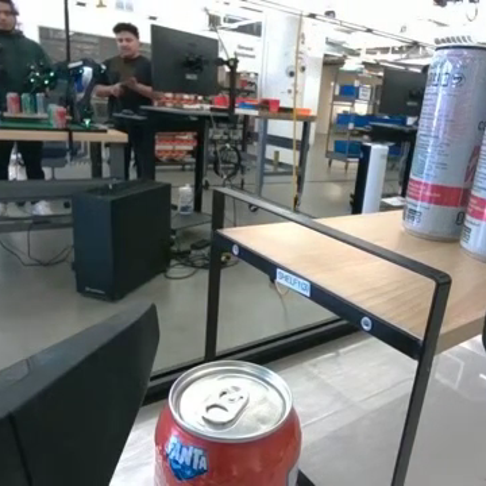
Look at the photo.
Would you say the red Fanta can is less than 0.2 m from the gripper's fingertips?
yes
